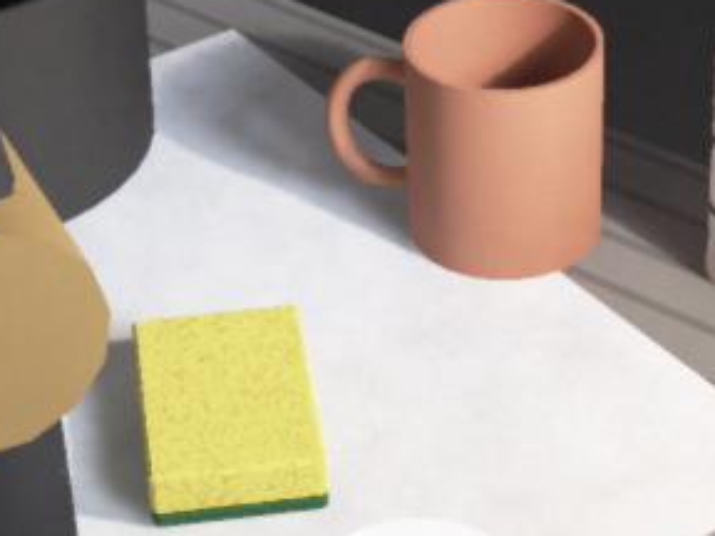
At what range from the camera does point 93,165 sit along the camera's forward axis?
1.189m

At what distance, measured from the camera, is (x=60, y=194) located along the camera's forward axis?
1.182 meters

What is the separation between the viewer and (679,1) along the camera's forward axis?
2.679 meters

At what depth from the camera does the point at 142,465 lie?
1.047 m

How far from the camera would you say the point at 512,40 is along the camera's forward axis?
116.7cm
